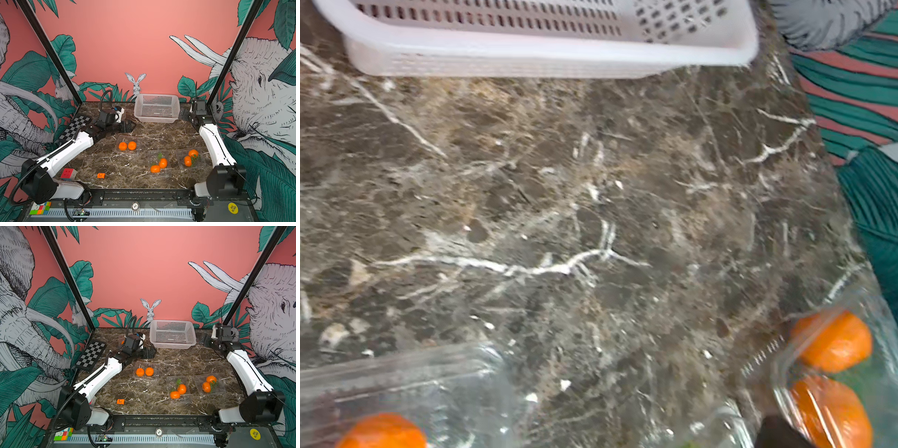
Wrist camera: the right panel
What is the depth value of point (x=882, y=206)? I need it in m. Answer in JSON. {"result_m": 0.690}
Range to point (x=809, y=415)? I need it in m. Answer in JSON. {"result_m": 0.399}
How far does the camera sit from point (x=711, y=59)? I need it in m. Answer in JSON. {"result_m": 0.356}
